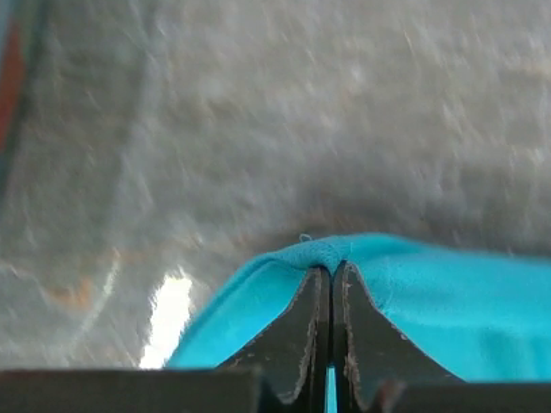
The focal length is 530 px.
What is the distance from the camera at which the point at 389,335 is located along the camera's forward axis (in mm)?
90

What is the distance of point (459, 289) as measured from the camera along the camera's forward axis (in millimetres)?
212

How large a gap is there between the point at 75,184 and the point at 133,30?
0.069 m

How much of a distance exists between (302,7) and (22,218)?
0.146 metres

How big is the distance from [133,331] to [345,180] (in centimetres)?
10.8

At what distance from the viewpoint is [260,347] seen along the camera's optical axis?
0.088 meters

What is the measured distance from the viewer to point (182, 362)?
0.221 m

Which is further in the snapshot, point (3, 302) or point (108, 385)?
point (3, 302)

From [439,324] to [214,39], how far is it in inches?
6.02

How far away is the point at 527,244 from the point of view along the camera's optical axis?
0.222m

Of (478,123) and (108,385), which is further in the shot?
(478,123)

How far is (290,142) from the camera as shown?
227 millimetres

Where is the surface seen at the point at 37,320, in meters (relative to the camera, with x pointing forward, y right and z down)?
(0.226, -0.096, 0.046)

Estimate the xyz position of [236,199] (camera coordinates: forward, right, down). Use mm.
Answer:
(226, -16, -3)

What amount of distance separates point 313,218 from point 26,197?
0.118m

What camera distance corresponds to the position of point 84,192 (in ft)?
0.748

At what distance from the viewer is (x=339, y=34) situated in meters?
0.229

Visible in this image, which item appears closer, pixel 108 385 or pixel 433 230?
pixel 108 385

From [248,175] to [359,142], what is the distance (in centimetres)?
4.9

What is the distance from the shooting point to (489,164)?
0.224 meters

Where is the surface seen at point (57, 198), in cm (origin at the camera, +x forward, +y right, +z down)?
(22.8, -8.8, -0.3)
